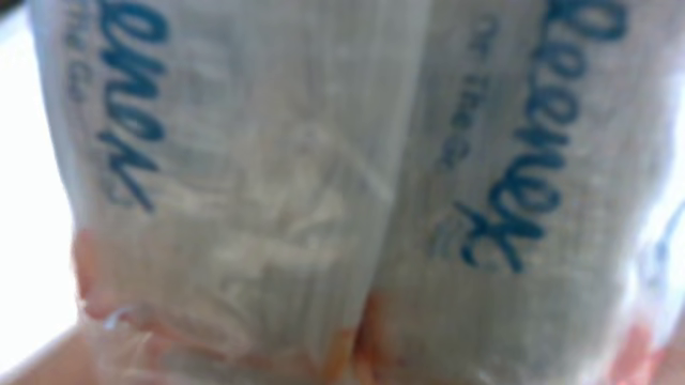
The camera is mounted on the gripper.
Along the viewing direction, how far away is the spot at pixel [43, 225], in meters? Digits only. -> 0.461
Report the point-to-point distance between the spot at pixel [14, 137] and the spot at pixel [18, 325]. Use meters. Digits only. -> 0.317
What's the range from the camera to the spot at pixel [18, 325], in meters? Digits only. -> 0.516
